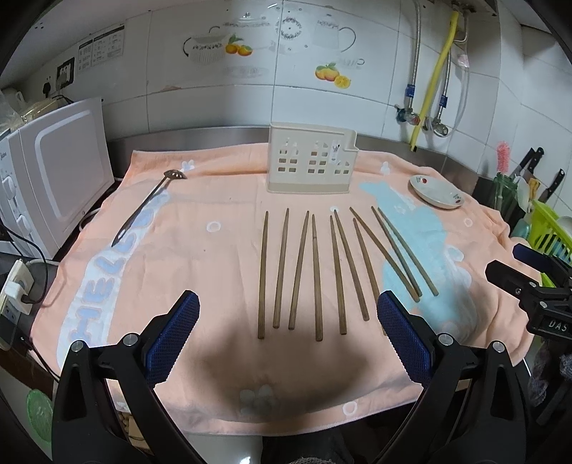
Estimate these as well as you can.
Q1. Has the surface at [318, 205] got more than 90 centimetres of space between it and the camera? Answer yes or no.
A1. no

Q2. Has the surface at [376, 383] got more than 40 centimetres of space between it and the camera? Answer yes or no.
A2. no

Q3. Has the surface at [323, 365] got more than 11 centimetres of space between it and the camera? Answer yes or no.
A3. yes

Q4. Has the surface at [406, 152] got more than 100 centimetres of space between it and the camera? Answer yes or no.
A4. no

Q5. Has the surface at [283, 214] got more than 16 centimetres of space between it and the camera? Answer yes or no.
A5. yes

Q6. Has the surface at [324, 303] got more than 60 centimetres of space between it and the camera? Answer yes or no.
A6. no

